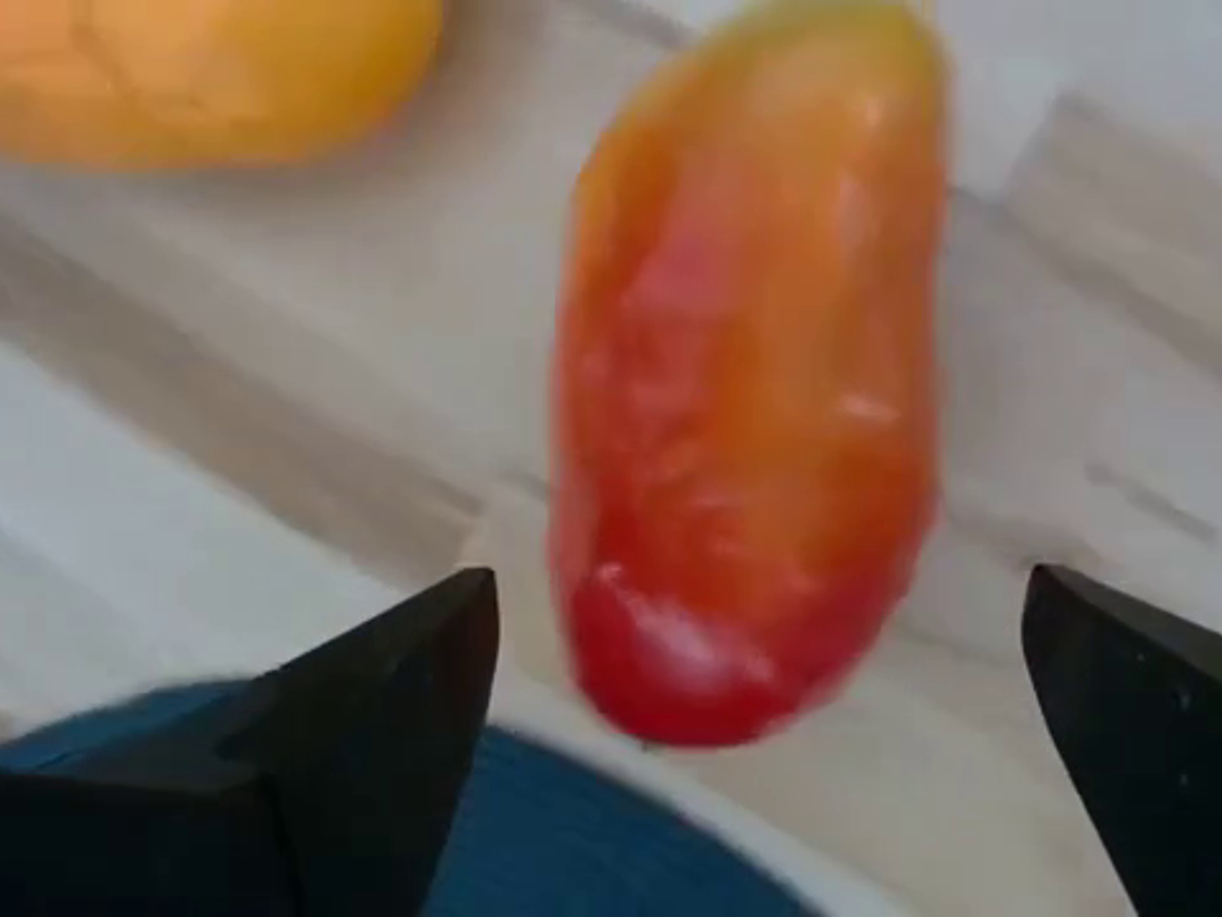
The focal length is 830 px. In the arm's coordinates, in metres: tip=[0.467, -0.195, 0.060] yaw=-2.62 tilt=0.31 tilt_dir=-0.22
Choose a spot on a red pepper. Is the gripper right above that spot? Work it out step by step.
Red pepper: pixel (752, 383)
Where the gripper would land: (812, 510)
Offset right in the picture ≈ -0.003 m
Offset up in the picture ≈ 0.029 m
Picture right, in the arm's axes = (cos(yaw), sin(yaw)) = (cos(-2.62), sin(-2.62)) = (-0.867, -0.498)
Picture up, in the arm's axes = (-sin(yaw), cos(yaw)) = (0.498, -0.867)
Move = offset right × picture right + offset up × picture up = -0.003 × (-0.867, -0.498) + 0.029 × (0.498, -0.867) = (0.017, -0.024) m
Goal = tip + move = (0.467, -0.195) + (0.017, -0.024) = (0.484, -0.219) m
Length of the move = √(0.017² + (-0.024)²) = 0.029 m
Lined up (within 0.02 m)? 0.029 ≥ 0.02, so no
